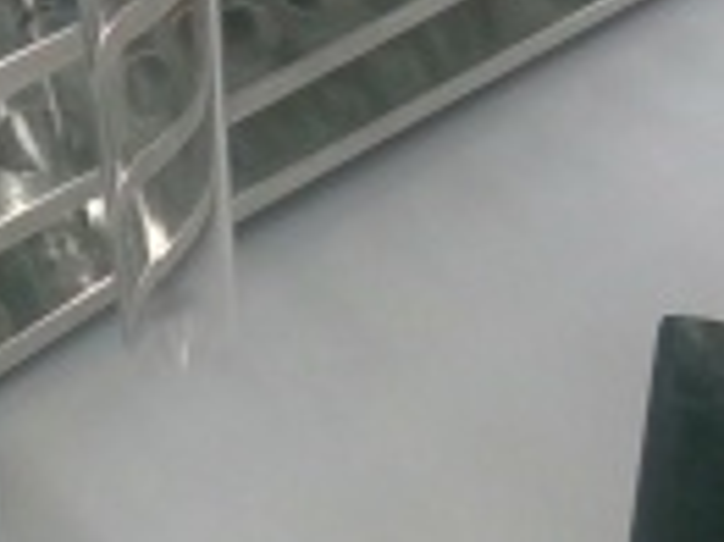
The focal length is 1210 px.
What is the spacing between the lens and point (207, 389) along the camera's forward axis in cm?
23.7

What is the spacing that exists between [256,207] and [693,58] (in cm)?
12.1

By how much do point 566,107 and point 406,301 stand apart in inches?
2.85

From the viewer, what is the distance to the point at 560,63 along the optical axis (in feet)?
1.01

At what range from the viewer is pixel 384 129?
27.2 centimetres

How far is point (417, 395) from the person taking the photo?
23.7 cm

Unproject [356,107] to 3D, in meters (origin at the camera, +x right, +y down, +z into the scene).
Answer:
(-0.002, -0.034, 0.265)

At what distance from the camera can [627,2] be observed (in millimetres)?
309

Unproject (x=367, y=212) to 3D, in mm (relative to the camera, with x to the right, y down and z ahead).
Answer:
(0, -12, 272)

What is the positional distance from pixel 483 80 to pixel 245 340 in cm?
8.7

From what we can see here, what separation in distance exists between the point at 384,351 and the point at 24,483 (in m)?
0.08

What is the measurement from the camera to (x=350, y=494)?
0.22 m

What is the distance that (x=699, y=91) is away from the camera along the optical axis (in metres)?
0.30

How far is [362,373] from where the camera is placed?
0.788 ft

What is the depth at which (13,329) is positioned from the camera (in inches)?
9.01

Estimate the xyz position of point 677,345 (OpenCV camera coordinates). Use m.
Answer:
(0.026, 0.006, 0.102)
